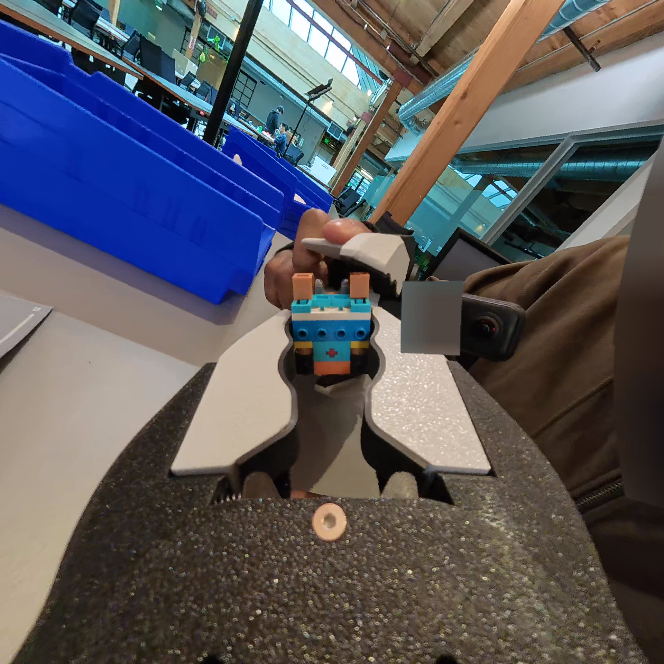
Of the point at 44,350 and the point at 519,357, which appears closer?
the point at 44,350

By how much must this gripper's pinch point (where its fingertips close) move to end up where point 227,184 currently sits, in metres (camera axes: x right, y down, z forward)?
(-0.148, -0.199, 0.250)

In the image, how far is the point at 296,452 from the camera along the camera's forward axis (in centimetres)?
7.8

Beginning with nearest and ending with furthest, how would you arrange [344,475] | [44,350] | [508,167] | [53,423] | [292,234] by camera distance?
[53,423] < [44,350] < [344,475] < [292,234] < [508,167]

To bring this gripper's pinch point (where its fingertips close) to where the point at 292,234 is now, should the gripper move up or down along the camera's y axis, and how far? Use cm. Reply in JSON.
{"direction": "up", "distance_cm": 28.0}

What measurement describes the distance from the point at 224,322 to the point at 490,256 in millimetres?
884

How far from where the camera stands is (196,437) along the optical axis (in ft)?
0.225

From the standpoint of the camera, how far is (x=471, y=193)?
4.480 metres

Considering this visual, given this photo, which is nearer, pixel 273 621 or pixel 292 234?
pixel 273 621

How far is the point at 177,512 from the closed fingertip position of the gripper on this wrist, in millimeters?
105

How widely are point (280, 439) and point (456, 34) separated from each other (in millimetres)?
5792

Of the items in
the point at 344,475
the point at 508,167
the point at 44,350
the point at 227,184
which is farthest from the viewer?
the point at 508,167

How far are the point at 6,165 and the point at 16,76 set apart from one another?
0.065 m

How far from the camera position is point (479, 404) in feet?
0.254

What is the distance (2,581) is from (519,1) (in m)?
2.203

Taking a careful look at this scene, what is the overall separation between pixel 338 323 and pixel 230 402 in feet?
0.175

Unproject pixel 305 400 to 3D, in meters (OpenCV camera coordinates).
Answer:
(-0.024, 0.062, 0.251)

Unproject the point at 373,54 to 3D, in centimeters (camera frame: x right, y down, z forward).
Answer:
(69.5, -465.9, 468.2)

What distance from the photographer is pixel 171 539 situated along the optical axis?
4.7 cm

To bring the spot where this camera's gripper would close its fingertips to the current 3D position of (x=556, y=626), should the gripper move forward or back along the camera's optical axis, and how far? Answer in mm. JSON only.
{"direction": "back", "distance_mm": 105}

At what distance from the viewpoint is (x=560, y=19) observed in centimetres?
189.3

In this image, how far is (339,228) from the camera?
152 mm

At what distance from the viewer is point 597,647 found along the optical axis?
39mm

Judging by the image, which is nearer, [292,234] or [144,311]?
[144,311]

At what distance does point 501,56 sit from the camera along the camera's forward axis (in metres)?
1.325

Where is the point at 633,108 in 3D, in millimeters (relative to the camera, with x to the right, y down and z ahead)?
(2190, -1627, 2025)

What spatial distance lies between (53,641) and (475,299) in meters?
0.239
